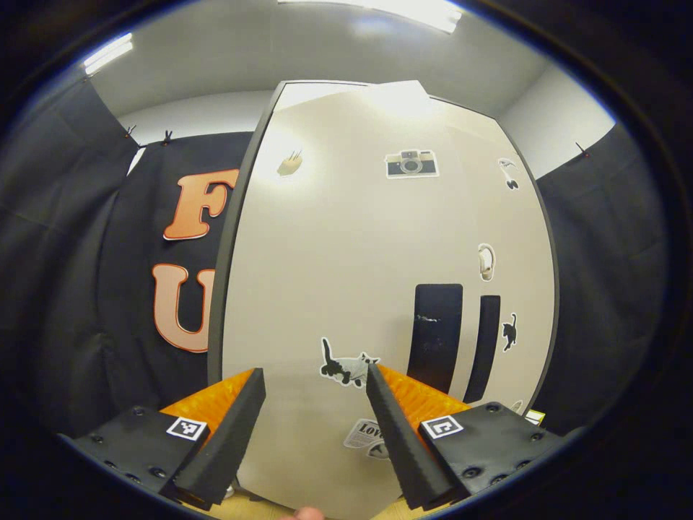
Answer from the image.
I'd like the distance from the camera to the spot at column 276, row 277. [mm] No need to be exact.

224 mm

So how far away from us is the spot at column 209, row 424 in this picture (mm)? No need to be exact.

61 mm

Can you tell how far the spot at column 357, row 185 is from the camera (mm)? No need to be exact.

236 mm

What's the range from the camera to the spot at column 325, row 298 (mm)? No need to be exact.

209 mm

Tell me the depth offset from the spot at column 274, row 160 to the spot at column 154, row 303. [mm] No need to be exact.

299 mm

Less than 2000 mm between the lens and the spot at column 167, row 123?

yes

